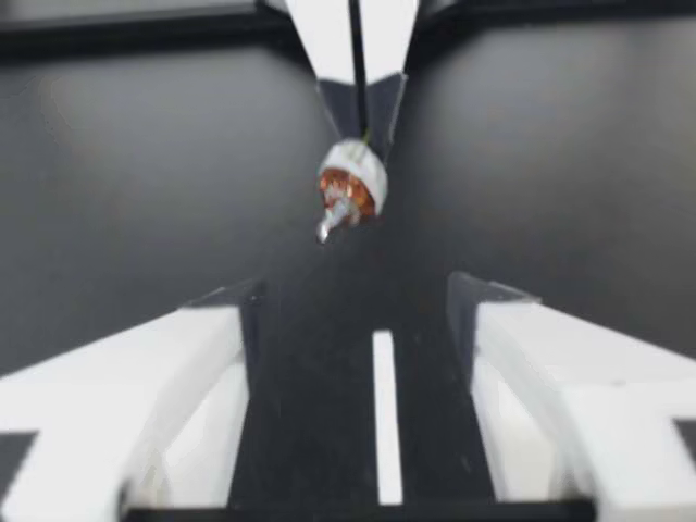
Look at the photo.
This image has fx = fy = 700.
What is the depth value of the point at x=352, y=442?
Approximately 32.3 cm.

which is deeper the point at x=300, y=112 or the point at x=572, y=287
That's the point at x=300, y=112.

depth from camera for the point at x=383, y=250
Roughly 40.8 cm.

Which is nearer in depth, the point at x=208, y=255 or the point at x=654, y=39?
The point at x=208, y=255 is closer to the camera.

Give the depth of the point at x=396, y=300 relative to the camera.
It's 38.2 cm away.

